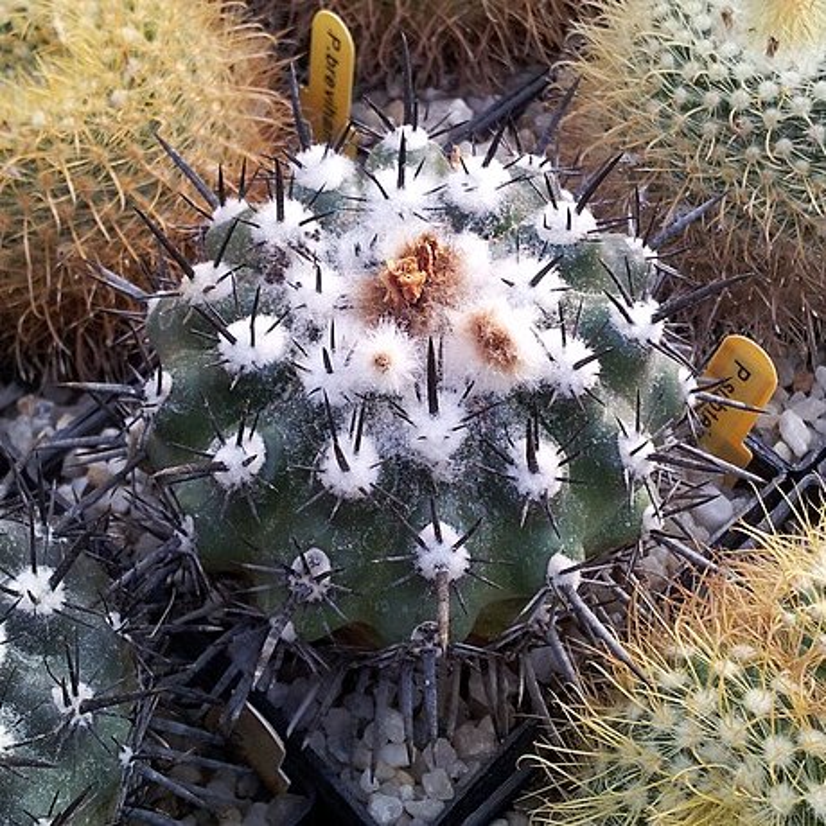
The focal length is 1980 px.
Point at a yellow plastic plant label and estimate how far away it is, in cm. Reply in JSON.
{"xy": [329, 78], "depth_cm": 55.3}
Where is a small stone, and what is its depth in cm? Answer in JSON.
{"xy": [794, 433], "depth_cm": 54.3}
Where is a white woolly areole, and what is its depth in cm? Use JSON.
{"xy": [496, 347], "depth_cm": 41.5}
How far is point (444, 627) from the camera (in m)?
0.407
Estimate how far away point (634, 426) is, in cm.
42.9
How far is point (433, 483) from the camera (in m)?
0.414
